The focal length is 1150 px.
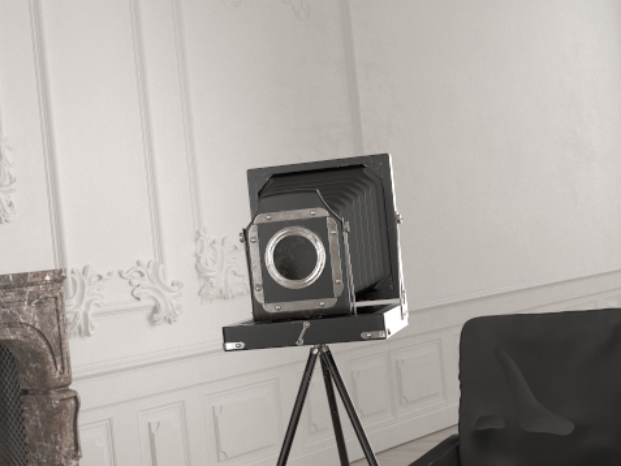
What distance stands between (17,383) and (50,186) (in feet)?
3.12

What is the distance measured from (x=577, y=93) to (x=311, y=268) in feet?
20.3

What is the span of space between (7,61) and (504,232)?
4247mm

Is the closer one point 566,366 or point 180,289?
point 566,366

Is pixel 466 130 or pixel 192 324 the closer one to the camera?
pixel 192 324

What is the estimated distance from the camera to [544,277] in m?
8.48

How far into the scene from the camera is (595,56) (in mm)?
9530

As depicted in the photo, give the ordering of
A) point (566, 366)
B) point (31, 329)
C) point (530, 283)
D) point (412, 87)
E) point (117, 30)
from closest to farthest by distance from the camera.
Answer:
point (566, 366), point (31, 329), point (117, 30), point (412, 87), point (530, 283)

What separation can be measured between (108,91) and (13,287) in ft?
4.49

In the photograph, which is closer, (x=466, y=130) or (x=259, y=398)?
(x=259, y=398)

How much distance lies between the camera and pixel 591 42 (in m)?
9.50

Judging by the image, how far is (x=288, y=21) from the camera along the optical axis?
248 inches

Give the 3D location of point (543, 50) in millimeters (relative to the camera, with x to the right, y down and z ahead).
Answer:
(1768, -1388, 8779)

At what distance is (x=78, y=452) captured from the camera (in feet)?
14.1

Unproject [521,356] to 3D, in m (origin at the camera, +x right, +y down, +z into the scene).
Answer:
(0.64, 0.37, 3.49)

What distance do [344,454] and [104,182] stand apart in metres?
1.90

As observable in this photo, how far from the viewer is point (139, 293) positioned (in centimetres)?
524

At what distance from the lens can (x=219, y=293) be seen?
5.63 metres

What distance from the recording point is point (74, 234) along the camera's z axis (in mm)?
4990

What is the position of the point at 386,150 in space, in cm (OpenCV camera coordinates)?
(46, -50, 696)

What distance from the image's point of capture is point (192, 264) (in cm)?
555

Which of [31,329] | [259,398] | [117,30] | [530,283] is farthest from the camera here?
[530,283]

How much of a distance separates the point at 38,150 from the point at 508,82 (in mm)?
4333
